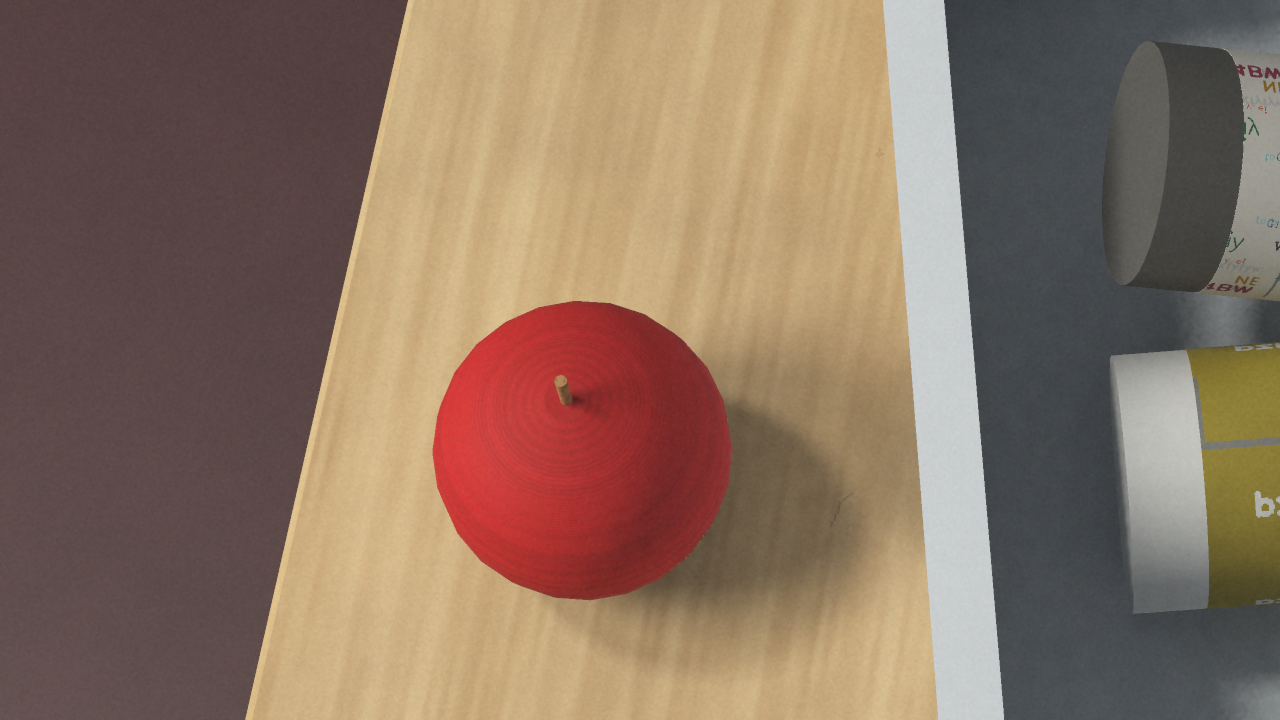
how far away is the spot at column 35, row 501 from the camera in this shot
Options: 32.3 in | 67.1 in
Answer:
67.1 in
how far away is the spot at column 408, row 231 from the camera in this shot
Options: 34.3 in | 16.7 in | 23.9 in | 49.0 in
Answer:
34.3 in
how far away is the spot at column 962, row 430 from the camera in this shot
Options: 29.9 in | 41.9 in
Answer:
29.9 in
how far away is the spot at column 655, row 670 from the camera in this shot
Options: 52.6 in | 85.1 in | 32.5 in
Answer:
32.5 in
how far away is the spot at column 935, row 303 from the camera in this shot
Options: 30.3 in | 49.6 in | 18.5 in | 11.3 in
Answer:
30.3 in
